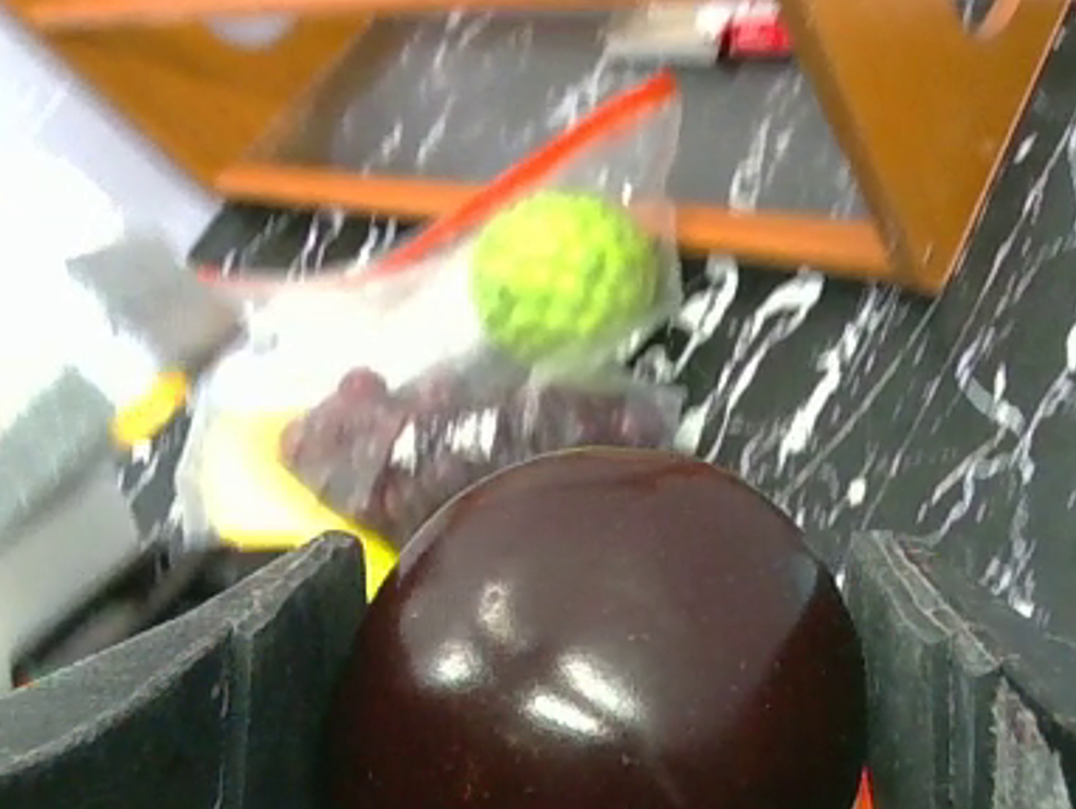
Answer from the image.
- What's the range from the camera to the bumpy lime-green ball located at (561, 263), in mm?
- 433 mm.
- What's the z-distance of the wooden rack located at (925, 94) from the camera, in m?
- 0.385 m.
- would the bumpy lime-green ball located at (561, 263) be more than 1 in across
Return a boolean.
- True
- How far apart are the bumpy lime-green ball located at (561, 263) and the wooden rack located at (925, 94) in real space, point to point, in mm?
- 149 mm.
